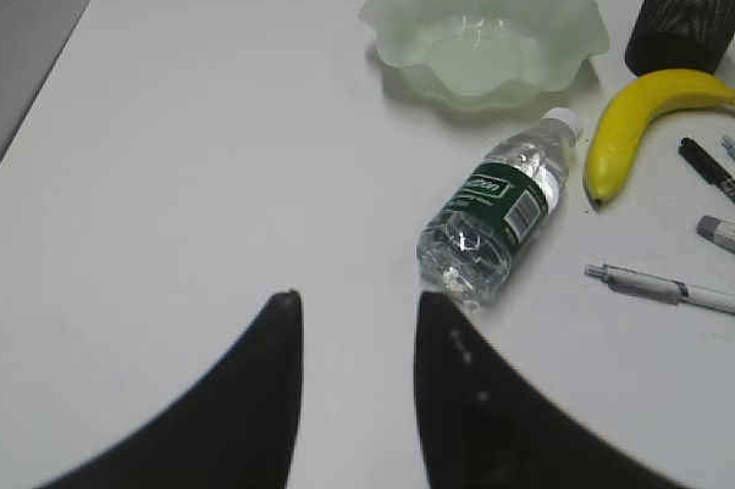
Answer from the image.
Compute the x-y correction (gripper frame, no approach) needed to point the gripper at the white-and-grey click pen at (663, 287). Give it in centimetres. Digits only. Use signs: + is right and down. (20.3, 13.5)
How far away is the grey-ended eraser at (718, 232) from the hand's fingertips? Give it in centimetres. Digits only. 39.5
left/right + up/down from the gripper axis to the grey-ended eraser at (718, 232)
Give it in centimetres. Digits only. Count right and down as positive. (25.4, 11.3)
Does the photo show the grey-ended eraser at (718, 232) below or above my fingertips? above
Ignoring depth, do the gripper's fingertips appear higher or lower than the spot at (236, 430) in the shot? higher
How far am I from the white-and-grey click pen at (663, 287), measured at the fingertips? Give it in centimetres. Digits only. 34.5
